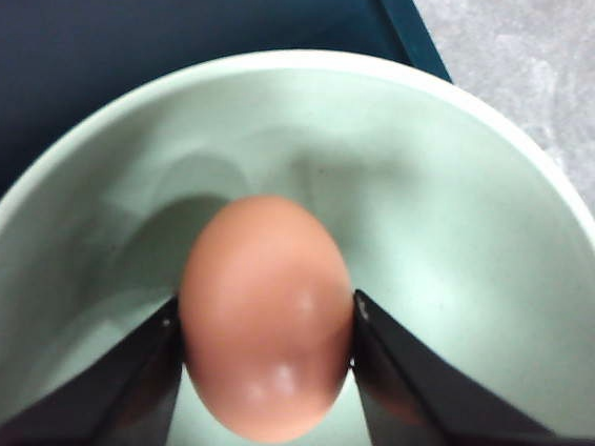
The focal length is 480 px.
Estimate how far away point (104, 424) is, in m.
0.07
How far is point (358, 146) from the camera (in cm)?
11.9
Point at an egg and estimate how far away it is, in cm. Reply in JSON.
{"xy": [266, 306], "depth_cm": 9.7}
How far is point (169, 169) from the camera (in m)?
0.12
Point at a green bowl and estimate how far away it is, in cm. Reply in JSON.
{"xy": [455, 222], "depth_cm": 11.9}
